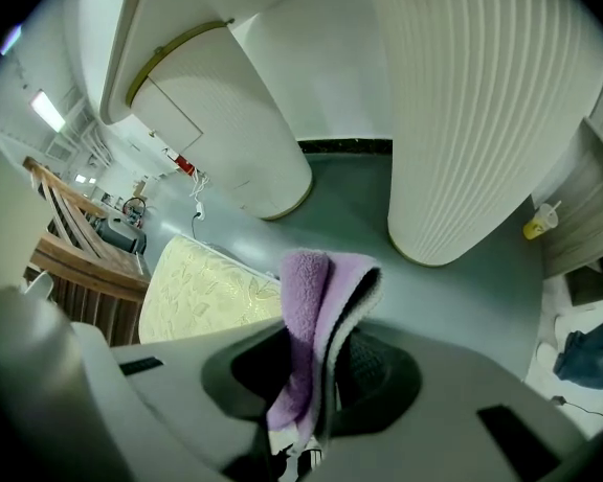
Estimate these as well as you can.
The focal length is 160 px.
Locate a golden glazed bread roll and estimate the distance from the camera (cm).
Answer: no golden glazed bread roll in this image
